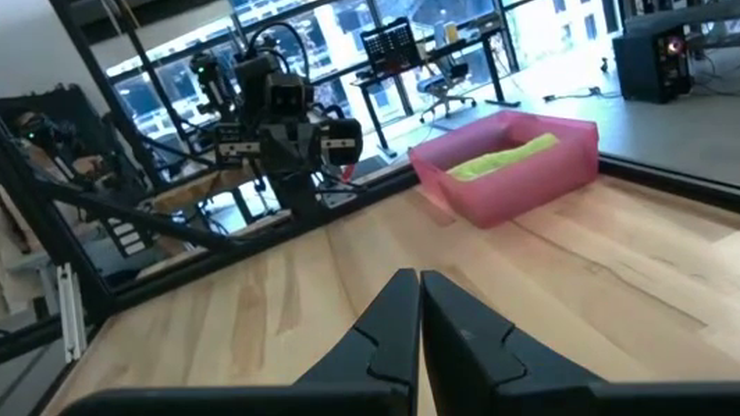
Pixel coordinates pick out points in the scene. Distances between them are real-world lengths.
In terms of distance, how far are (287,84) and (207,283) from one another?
35.1 cm

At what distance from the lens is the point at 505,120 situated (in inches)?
28.79

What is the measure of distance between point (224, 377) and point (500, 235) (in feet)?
1.097

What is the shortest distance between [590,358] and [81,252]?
71.9 centimetres

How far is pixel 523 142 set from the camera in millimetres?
696

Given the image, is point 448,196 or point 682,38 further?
point 682,38

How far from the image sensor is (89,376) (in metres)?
0.577

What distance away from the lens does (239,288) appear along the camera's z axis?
663 mm

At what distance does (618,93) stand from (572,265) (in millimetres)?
3727

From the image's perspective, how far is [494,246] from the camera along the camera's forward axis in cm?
49.9

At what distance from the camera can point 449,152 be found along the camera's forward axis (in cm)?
73.0

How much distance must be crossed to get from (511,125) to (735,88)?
3.032 meters

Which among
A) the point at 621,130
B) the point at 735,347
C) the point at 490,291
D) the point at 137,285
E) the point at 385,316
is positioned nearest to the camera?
the point at 385,316

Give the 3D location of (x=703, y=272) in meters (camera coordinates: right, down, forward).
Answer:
(0.262, 0.050, 0.342)

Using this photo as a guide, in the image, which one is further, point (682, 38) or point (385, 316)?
point (682, 38)

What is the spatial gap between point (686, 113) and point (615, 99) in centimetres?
76.9

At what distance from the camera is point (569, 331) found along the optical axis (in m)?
0.338

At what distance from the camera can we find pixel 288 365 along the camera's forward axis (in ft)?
1.433

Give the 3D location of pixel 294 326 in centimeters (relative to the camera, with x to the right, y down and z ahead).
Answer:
(-8.4, 13.2, 50.5)

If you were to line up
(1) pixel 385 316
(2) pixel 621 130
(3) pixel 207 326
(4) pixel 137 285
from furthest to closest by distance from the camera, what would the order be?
(2) pixel 621 130
(4) pixel 137 285
(3) pixel 207 326
(1) pixel 385 316

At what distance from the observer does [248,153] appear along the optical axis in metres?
0.575

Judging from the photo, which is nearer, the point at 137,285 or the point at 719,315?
the point at 719,315

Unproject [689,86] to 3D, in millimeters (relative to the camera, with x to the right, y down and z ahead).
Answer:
(2185, -828, 3000)
